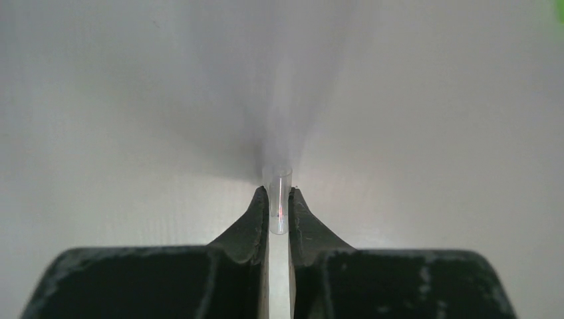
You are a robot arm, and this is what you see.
When point 501,160 and point 77,145 are compared by camera distance, the farther is point 501,160.
Of point 497,152 and point 521,19, the one nearer the lens is point 521,19.
The estimated depth of point 272,67 from the camera is 13.2 cm.
The depth of point 90,143 is 13.5 cm.
